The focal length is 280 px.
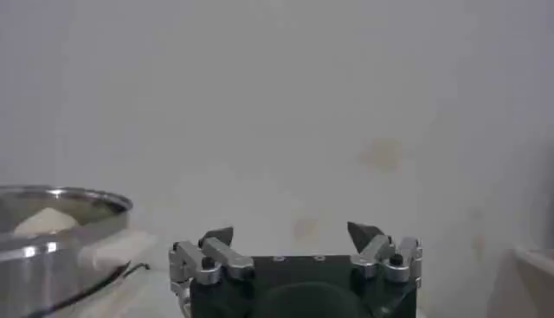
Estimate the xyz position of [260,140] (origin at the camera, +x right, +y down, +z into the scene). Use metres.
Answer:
(-0.040, -0.050, 0.631)

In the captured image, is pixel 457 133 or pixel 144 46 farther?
pixel 144 46

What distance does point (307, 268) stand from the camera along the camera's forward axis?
129mm

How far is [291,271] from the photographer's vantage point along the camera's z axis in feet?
0.415

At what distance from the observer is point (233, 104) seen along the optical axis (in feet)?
2.096

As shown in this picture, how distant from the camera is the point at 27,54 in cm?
70.9

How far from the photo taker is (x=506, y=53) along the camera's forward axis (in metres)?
0.573

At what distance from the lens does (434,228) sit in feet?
1.974

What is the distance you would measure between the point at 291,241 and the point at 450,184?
1.190 ft

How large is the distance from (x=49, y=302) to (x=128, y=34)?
63.2 centimetres

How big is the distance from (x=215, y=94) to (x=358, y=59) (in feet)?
1.064

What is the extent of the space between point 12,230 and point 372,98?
66.8 cm

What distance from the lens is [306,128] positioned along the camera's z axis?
618mm

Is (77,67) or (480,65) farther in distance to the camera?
(77,67)

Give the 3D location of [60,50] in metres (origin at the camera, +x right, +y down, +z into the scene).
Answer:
(-0.550, -0.283, 0.700)

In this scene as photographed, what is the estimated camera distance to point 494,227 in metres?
0.591

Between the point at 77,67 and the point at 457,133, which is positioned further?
the point at 77,67

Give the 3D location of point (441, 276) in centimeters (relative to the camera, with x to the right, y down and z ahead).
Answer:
(35.3, 24.7, 60.5)

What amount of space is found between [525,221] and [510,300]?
0.567 ft

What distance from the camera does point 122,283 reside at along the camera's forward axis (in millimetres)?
331

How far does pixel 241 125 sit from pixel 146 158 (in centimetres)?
24.9
